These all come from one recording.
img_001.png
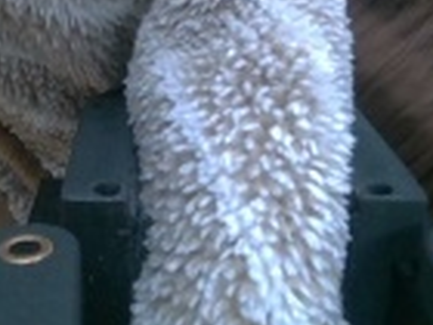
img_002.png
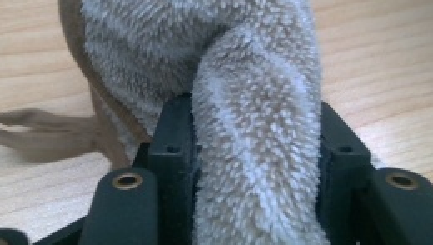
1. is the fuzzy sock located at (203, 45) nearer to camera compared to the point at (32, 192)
Yes
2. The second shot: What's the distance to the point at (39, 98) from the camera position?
About 15.4 centimetres
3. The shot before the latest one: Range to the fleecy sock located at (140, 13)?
About 9.1 centimetres
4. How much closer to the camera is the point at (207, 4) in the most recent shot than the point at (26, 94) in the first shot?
2.3 centimetres
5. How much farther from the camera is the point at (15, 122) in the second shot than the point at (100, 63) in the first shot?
5.4 centimetres
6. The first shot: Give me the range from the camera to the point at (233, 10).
About 8.5 centimetres
